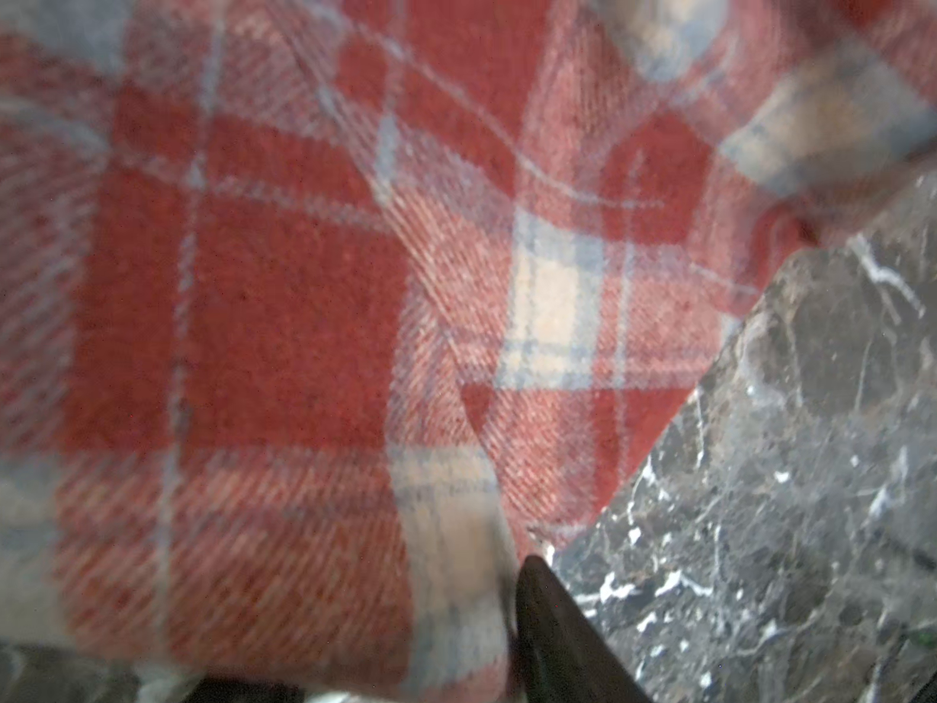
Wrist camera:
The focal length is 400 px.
range to the plaid cloth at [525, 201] from gripper tips (centimetres) = 9.3
